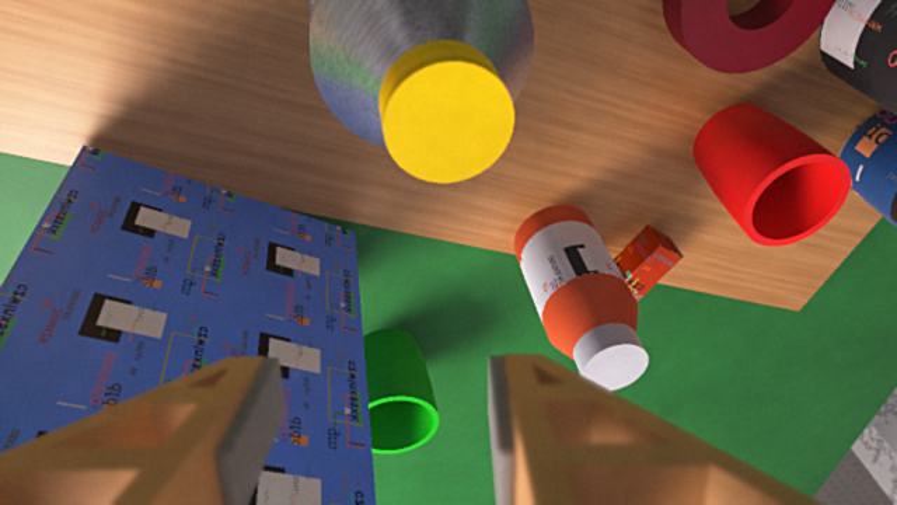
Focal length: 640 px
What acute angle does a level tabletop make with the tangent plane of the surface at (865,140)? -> 90 deg.
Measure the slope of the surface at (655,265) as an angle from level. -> 1 deg.
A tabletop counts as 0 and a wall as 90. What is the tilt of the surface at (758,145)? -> 88 deg.
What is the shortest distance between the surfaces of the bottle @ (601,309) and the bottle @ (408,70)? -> 11.5 centimetres.
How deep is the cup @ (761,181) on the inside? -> 5.4 centimetres.
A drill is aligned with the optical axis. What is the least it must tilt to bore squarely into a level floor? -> 39 deg.
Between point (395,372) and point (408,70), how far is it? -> 23.6 centimetres.
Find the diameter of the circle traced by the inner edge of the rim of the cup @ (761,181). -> 4.2 centimetres.
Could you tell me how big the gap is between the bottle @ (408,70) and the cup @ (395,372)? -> 16.8 centimetres.
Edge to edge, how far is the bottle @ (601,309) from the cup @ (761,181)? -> 5.8 centimetres.
